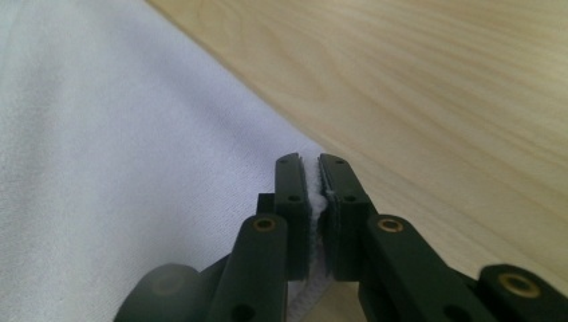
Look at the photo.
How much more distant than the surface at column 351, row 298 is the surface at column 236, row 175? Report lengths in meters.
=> 0.032
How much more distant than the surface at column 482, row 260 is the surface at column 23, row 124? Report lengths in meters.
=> 0.074
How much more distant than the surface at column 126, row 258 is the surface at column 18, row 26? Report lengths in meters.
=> 0.108
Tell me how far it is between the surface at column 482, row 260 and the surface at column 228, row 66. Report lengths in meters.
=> 0.148
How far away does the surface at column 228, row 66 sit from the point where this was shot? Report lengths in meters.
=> 0.164
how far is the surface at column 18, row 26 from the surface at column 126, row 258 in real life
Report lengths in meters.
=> 0.226
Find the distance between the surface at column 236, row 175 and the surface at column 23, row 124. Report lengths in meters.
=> 0.152
